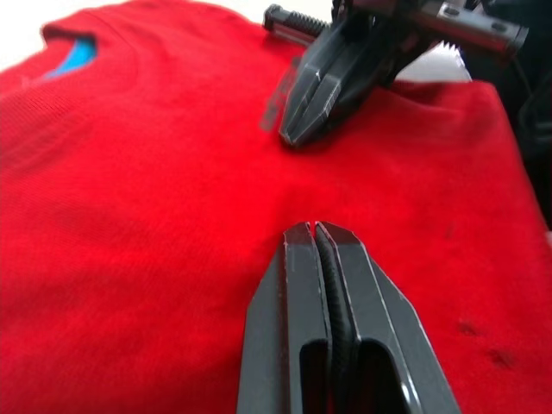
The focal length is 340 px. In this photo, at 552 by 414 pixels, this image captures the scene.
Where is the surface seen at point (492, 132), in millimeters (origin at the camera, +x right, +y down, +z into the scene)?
(93, -31, 143)

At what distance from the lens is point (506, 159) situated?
0.433 ft

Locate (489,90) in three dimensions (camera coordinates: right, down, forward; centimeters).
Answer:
(10.2, -5.5, 16.1)

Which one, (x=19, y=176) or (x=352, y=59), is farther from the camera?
(x=352, y=59)

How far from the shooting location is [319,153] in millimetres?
131

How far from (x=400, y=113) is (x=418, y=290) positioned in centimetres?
8.7

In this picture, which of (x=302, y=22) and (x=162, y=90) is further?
(x=302, y=22)

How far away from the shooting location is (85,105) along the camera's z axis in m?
0.126

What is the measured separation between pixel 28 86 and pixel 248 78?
0.289 ft

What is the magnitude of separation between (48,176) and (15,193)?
0.033 feet

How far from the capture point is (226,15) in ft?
0.635

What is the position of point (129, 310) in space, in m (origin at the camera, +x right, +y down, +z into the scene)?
(-0.035, 0.025, 0.080)

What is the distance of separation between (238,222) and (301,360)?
2.11 inches

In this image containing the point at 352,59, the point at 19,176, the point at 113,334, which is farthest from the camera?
the point at 352,59

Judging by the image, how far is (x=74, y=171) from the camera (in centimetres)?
10.7

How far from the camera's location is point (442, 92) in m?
0.164

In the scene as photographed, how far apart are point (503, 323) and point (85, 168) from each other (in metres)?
0.130

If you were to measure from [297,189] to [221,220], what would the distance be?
0.029m

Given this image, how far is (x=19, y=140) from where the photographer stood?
114mm

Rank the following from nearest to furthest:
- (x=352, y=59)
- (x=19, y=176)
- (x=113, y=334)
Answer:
(x=113, y=334), (x=19, y=176), (x=352, y=59)

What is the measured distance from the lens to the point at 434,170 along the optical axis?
0.432 ft

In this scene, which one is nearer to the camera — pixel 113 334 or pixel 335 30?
pixel 113 334

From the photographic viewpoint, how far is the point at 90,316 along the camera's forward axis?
0.258 feet
